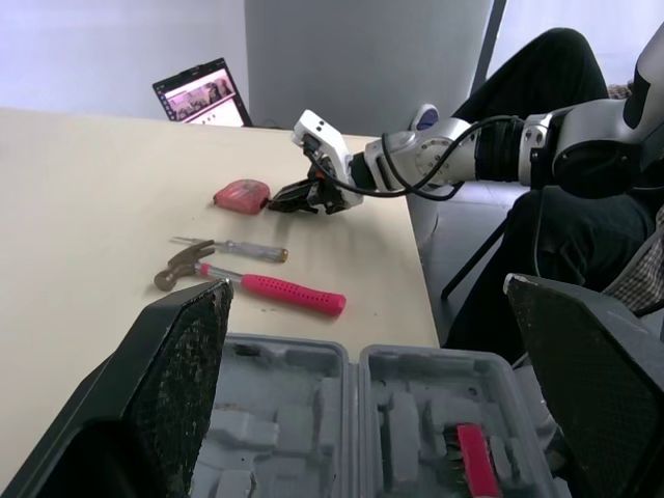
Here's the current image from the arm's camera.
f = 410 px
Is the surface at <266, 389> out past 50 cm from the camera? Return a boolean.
False
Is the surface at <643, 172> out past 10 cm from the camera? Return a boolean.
True
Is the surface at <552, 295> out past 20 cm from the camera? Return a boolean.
False
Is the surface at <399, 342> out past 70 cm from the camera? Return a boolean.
False
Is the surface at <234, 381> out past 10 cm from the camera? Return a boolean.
True
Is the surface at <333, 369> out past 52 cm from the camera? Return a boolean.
False
